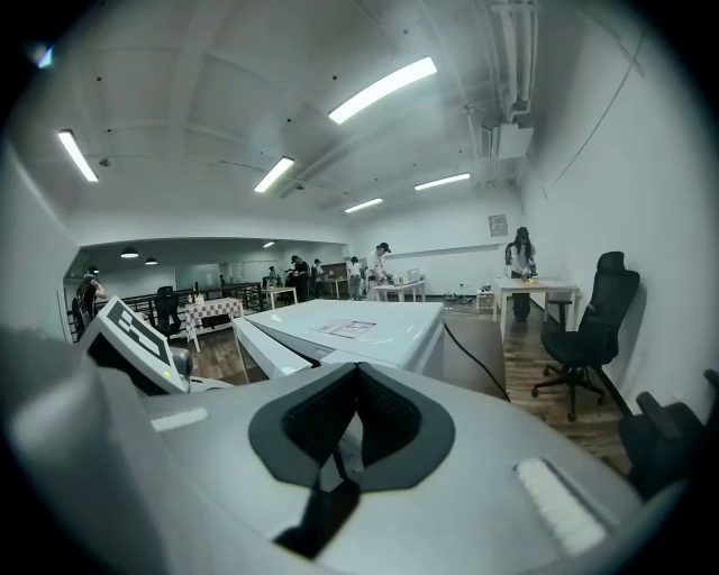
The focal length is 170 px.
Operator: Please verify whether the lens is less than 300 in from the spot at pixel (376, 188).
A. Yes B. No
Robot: A
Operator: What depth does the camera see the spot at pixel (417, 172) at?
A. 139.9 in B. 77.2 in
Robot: A
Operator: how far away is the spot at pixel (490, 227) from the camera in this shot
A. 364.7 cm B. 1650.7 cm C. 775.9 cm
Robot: A
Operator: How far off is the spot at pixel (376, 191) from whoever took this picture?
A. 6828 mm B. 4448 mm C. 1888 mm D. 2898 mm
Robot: B
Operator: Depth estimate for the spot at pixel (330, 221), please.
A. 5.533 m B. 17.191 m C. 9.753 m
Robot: A
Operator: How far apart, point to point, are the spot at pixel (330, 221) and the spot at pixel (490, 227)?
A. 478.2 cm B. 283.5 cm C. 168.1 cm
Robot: A
